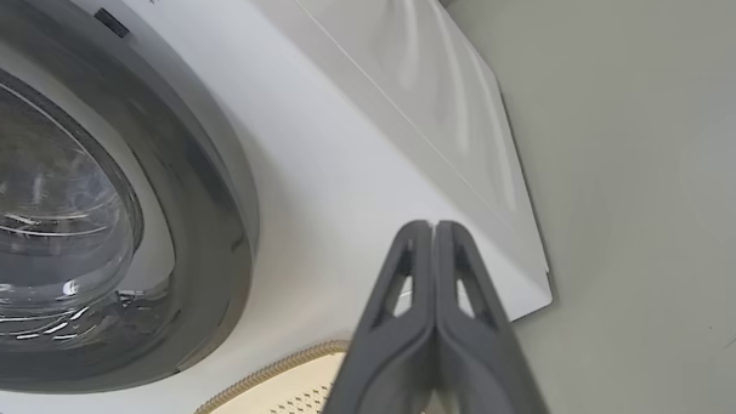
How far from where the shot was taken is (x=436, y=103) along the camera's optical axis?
0.536 meters

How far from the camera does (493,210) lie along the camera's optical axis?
20.57 inches

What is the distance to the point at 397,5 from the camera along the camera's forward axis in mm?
572

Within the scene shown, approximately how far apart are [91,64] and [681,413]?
1.511ft

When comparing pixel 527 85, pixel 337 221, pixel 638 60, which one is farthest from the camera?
pixel 527 85

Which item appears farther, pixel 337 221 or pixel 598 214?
pixel 598 214

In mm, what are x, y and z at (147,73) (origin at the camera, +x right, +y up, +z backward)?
(-124, 76, -341)

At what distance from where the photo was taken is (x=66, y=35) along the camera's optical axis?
0.315 m

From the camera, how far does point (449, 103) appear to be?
567 mm

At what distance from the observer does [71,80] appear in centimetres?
33.5

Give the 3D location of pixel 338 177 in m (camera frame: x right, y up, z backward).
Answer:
(-0.020, 0.021, -0.442)

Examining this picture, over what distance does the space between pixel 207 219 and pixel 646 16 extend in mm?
596

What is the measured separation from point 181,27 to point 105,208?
198mm

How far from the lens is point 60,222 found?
536 millimetres

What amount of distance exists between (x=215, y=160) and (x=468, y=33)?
0.705m

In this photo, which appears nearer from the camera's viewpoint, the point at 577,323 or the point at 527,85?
the point at 577,323

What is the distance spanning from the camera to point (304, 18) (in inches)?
15.45

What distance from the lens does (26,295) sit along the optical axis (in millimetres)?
566

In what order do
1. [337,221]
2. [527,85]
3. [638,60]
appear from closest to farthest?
[337,221] < [638,60] < [527,85]

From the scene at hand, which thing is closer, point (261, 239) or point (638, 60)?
point (261, 239)

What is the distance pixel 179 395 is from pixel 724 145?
60.4 centimetres

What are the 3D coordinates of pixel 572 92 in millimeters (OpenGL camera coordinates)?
(259, 141, -715)

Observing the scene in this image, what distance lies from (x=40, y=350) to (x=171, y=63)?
0.325 metres
